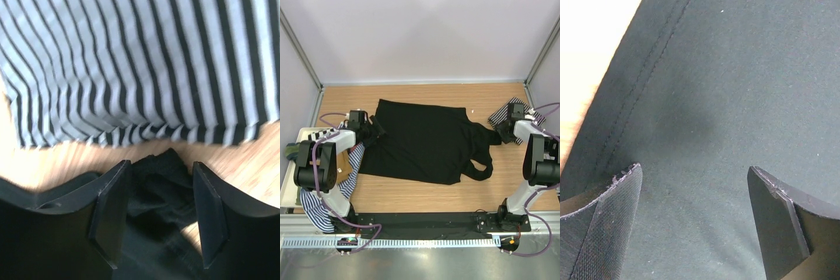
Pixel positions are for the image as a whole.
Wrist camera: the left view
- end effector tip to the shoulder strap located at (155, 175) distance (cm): 1.6
